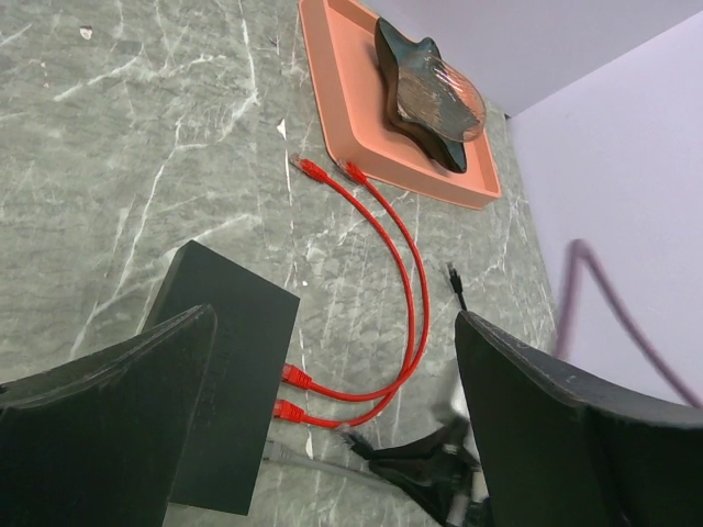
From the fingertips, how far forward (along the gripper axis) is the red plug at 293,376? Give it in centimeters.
6.5 cm

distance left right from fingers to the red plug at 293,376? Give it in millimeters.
39 mm left

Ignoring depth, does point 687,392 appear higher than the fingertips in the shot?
no

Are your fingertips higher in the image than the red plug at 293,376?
yes

